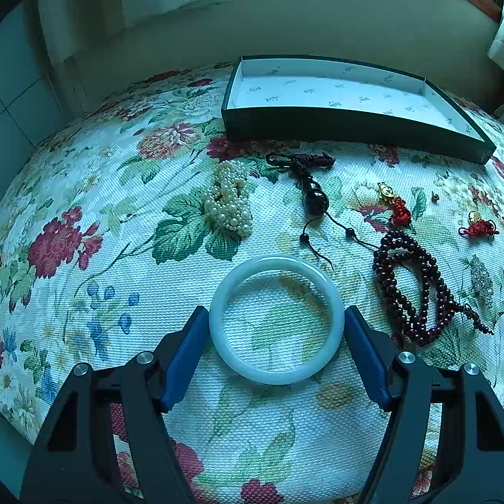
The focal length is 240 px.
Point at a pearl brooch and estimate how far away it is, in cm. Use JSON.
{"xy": [226, 200], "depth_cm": 15.7}
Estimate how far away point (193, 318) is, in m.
0.105
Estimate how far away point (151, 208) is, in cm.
16.7
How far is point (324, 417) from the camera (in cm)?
10.0
